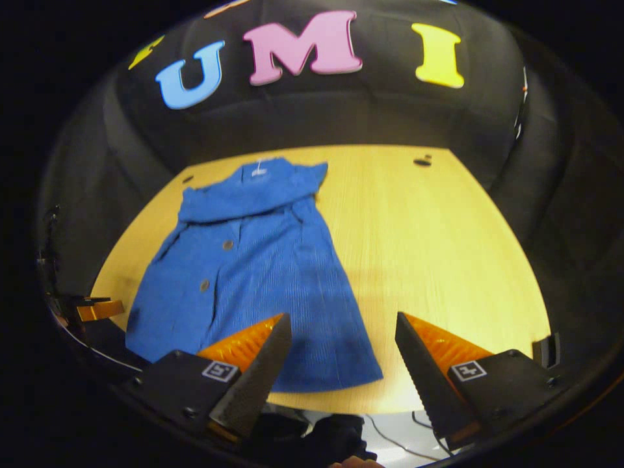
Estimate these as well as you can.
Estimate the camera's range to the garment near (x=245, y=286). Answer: 27.9cm.
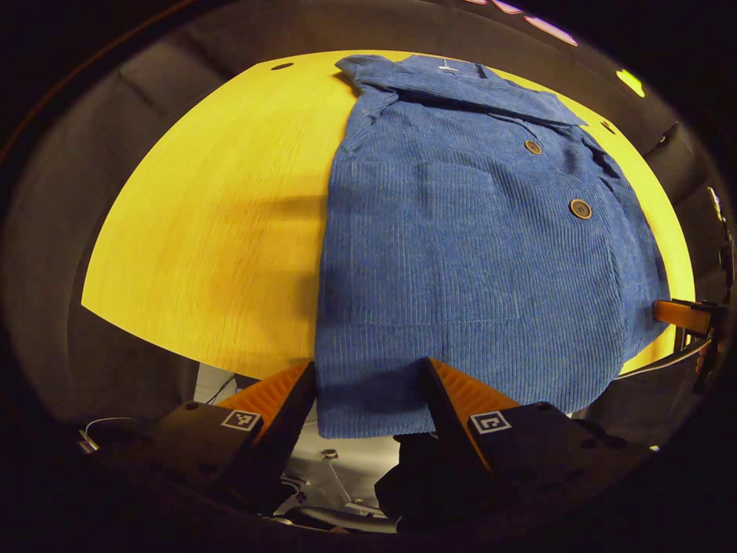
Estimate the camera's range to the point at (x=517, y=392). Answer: 12.2cm.
